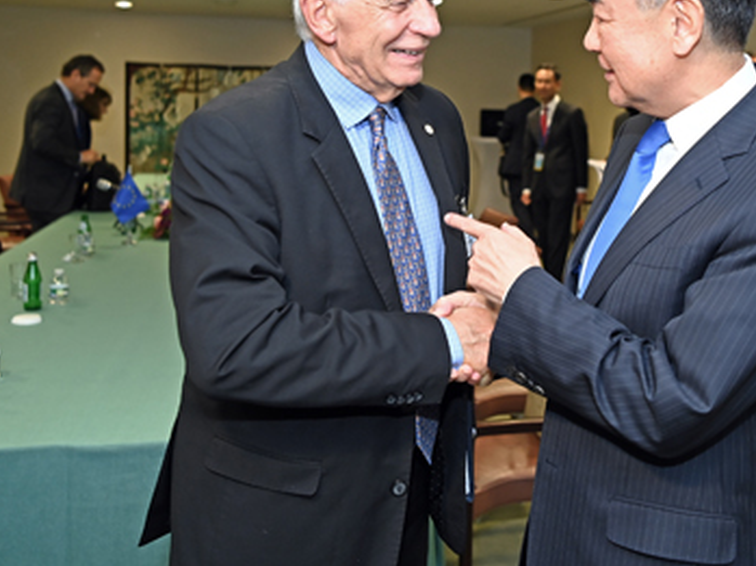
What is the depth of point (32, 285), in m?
3.486
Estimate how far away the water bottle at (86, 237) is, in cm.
497.7
